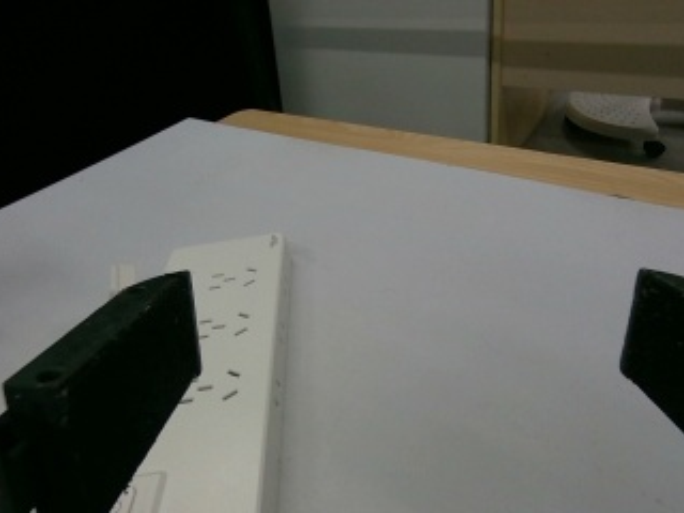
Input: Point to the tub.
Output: The camera can't see the tub from here.
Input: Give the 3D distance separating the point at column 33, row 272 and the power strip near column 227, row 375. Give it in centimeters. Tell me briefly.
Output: That's roughly 26.0 centimetres.
